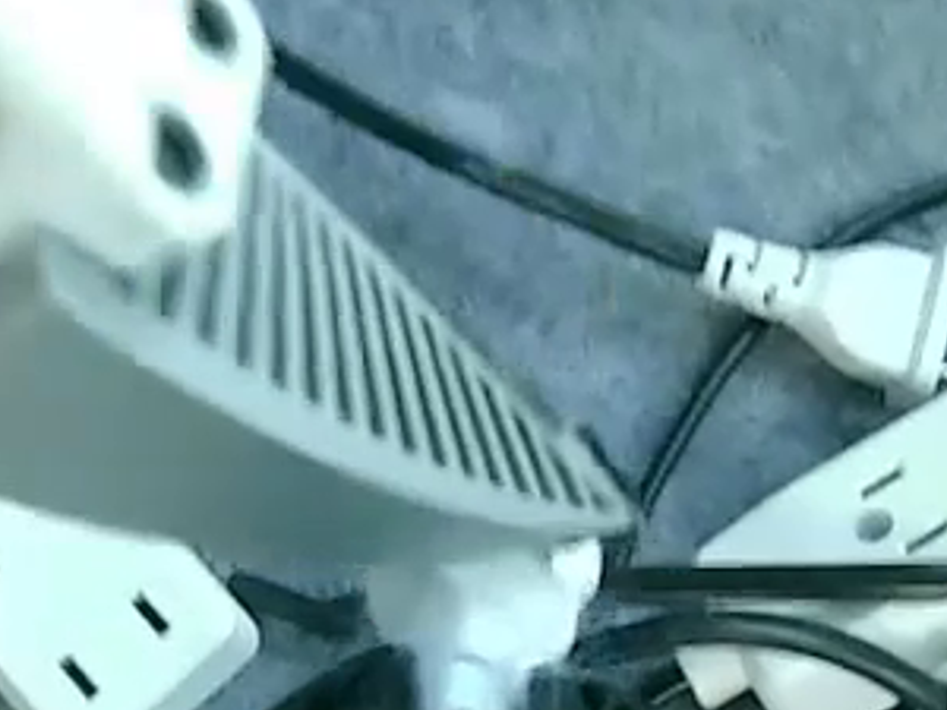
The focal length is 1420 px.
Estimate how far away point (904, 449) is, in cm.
19.8
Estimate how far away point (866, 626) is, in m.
0.19
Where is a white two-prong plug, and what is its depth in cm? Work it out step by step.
Pixel: (872, 307)
Edge pixels: (863, 380), (873, 244)
Size in pixels = sqrt((873 - 863)^2 + (380 - 244)^2) = 136 px
Real size: about 2.0 cm
Distance = focal length * real size / size in pixels = 1420 * 2.0 / 136 = 20.9 cm
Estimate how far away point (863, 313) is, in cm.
21.4
